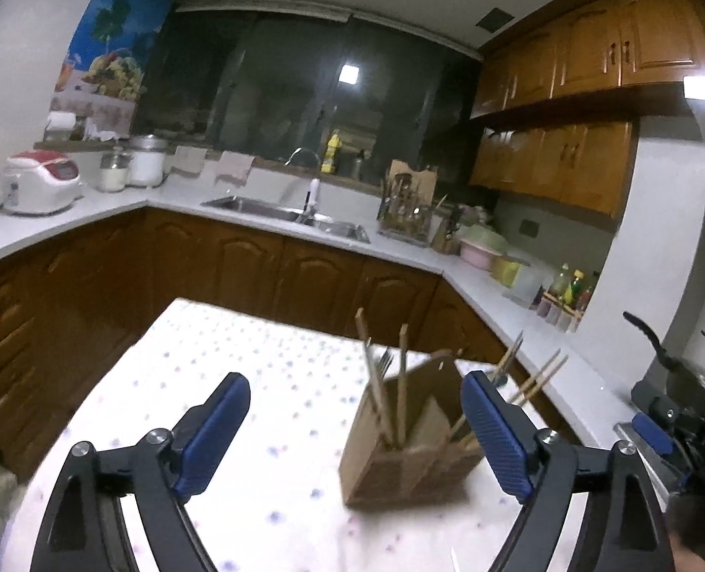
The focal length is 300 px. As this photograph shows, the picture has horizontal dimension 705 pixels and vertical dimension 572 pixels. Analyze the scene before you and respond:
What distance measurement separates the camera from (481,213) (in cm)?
183.9

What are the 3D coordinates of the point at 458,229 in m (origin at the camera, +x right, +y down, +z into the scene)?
(0.595, -0.318, 1.620)

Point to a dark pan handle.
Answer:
[651,336]

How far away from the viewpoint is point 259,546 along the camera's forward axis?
0.20m

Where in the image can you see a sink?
(289, 213)

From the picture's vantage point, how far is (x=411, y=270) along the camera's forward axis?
134.0cm

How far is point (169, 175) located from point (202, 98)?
1.926 ft

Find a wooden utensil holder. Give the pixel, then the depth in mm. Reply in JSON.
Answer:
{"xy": [407, 452], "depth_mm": 246}

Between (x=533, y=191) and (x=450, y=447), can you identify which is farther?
(x=533, y=191)

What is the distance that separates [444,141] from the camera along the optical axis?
1.81 m

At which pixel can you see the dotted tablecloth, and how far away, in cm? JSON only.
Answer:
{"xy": [229, 363], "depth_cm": 45.2}

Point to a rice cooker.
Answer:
[42, 181]

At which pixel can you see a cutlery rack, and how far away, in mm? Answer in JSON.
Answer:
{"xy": [407, 205], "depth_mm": 1579}

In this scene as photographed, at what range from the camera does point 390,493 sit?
10.89 inches

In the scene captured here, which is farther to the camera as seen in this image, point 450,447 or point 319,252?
point 319,252

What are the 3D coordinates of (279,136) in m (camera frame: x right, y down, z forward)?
(-0.461, -0.953, 1.736)

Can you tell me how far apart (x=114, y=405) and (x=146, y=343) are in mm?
150

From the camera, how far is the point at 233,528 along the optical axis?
21.1 centimetres

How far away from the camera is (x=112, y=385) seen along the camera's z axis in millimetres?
306

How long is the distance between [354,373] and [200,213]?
1.04 meters

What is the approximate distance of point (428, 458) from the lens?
0.26 meters

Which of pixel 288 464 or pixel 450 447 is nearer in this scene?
pixel 450 447

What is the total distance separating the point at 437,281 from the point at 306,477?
1175 mm
